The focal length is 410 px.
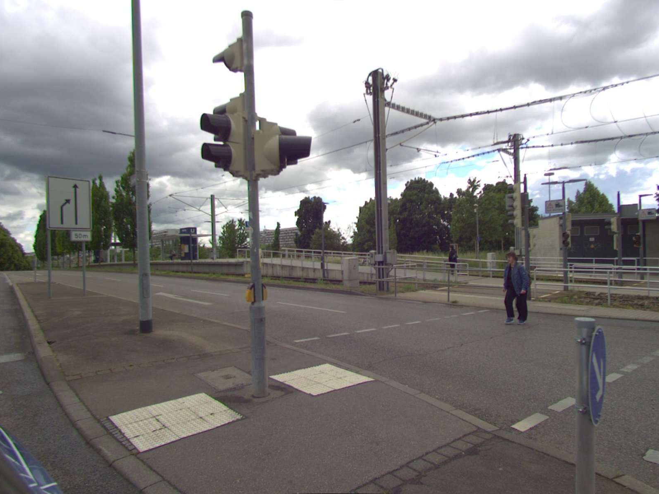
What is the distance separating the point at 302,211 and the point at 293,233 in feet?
26.4

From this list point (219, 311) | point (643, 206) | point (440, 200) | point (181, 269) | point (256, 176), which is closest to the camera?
point (256, 176)

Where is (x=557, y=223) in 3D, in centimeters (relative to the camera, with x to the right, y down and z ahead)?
(1570, -154, 2781)

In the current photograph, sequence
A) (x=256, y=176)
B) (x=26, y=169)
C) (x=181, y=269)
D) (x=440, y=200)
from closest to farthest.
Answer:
(x=256, y=176), (x=26, y=169), (x=181, y=269), (x=440, y=200)

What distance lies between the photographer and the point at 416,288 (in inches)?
636

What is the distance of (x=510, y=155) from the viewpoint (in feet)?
79.9

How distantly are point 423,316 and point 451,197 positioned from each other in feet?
145

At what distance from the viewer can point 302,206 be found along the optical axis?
222 feet

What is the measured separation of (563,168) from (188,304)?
742 inches

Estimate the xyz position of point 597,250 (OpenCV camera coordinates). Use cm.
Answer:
(1810, 22, 2718)

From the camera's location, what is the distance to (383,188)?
1506 centimetres

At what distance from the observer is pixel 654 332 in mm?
7753

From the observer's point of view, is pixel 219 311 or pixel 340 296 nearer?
pixel 219 311

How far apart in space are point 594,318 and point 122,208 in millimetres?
37807

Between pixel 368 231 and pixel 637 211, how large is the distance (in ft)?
115

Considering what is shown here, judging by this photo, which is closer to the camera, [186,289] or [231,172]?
[231,172]

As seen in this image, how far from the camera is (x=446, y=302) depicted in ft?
39.8

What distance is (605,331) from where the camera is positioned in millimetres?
7893

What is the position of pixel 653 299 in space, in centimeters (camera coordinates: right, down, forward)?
(1055, 168, 1311)

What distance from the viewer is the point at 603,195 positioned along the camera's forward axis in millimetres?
43161

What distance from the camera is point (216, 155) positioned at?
4076mm

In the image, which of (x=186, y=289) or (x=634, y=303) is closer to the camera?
(x=634, y=303)

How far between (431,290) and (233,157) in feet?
46.5
